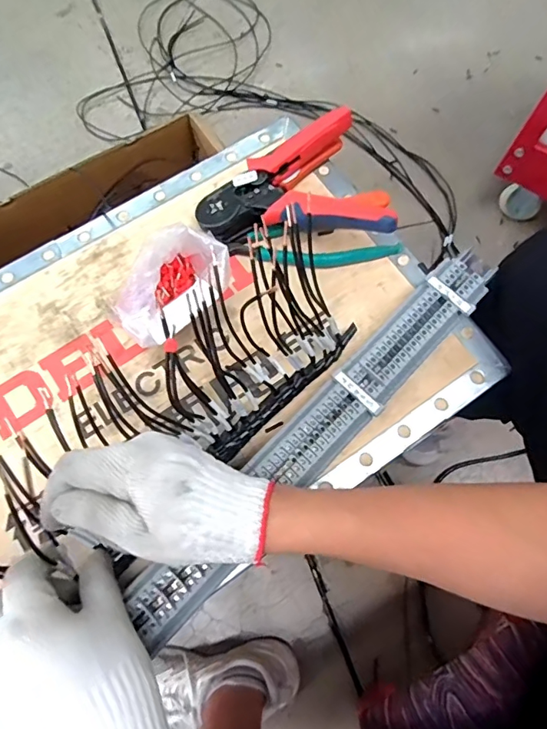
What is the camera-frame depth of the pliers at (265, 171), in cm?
44.8
